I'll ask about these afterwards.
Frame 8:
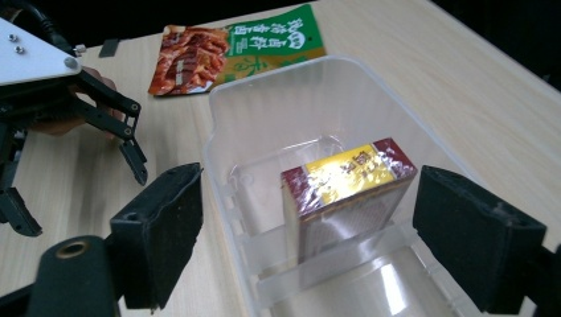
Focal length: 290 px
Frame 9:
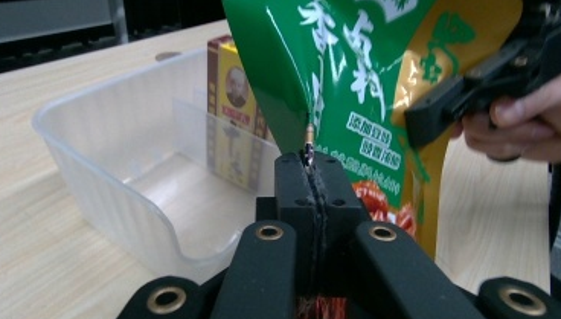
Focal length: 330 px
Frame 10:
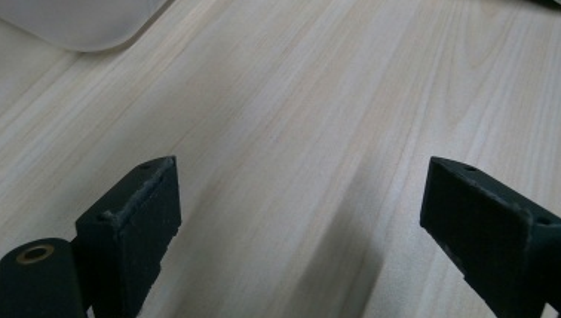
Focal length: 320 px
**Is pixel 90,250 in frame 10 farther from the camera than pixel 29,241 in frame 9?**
no

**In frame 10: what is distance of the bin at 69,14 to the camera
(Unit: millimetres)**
123 mm

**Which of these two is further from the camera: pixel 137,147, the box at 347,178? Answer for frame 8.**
pixel 137,147

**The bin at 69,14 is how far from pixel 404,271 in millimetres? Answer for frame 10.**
161 mm

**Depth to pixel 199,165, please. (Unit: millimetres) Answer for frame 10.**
122 mm

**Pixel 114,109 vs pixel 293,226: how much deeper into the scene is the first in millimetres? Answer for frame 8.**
115 mm

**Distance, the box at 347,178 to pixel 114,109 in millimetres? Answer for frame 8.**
225 mm

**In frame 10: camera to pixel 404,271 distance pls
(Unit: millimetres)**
117 mm

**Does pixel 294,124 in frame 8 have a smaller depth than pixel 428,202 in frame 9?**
no

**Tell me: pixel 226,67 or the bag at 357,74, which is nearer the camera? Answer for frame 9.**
the bag at 357,74

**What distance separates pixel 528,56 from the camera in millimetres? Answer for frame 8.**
1092 mm

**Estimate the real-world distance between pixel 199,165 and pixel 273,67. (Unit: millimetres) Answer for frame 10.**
57 mm

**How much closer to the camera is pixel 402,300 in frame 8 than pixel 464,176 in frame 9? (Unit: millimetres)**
161 mm

